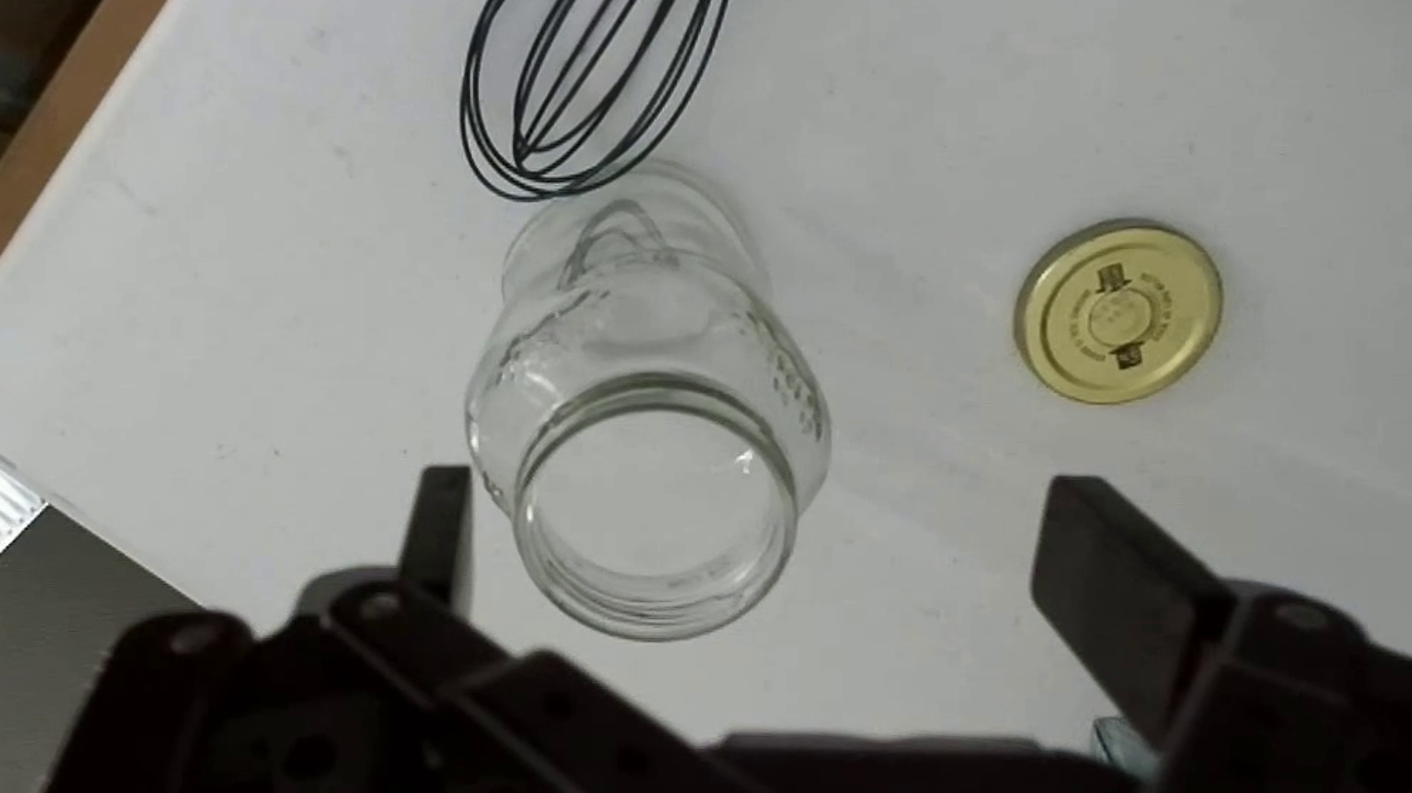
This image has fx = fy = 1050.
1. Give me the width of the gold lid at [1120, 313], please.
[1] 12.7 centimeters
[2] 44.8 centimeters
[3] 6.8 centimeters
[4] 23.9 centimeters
3
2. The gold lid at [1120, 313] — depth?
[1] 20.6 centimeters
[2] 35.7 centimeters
2
